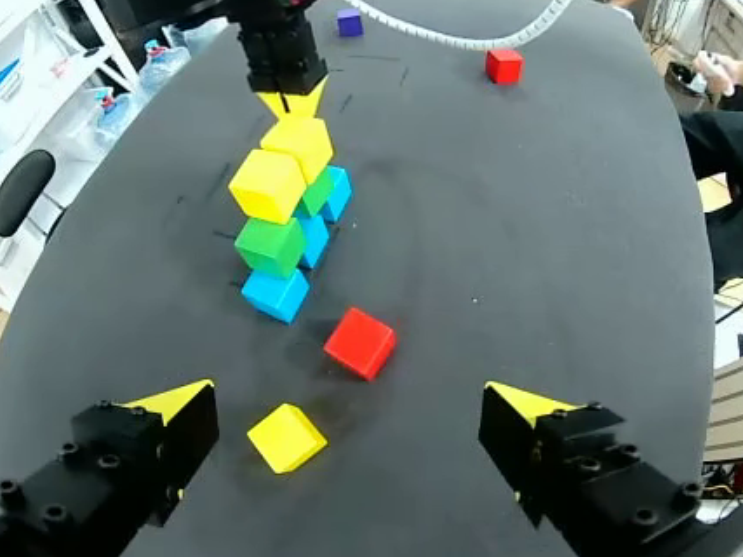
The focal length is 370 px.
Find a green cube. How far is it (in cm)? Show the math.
Pixel: (270, 246)
Endpoints: (235, 246), (301, 249)
Span in the image = √((301 - 235)² + (249 - 246)²) = 66 px
Actual span ≈ 4.1 cm
Depth = focal length · actual span / span in the image = 370 · 4.1 / 66 = 23.0 cm
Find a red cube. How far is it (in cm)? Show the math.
Pixel: (362, 342)
Endpoints: (347, 366), (376, 320)
Span in the image = √((376 - 347)² + (366 - 320)²) = 54 px
Actual span ≈ 3.1 cm
Depth = focal length · actual span / span in the image = 370 · 3.1 / 54 = 21.2 cm
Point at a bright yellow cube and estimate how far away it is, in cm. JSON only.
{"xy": [298, 136], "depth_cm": 20.9}
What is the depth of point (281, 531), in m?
0.179
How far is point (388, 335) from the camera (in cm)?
20.6
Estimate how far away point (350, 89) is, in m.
0.363
